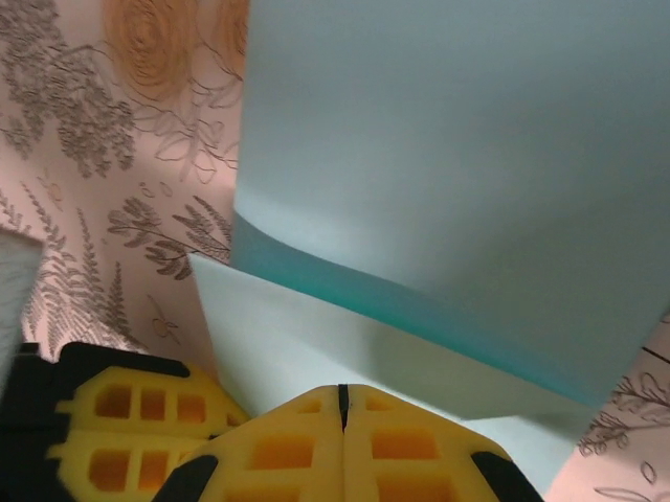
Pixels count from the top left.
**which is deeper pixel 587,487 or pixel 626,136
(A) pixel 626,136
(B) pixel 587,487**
(B) pixel 587,487

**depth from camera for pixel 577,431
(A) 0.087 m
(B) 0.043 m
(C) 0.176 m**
(A) 0.087 m

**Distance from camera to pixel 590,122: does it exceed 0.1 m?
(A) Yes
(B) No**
(B) No

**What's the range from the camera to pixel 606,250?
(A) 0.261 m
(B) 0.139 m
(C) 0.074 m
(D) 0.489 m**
(C) 0.074 m

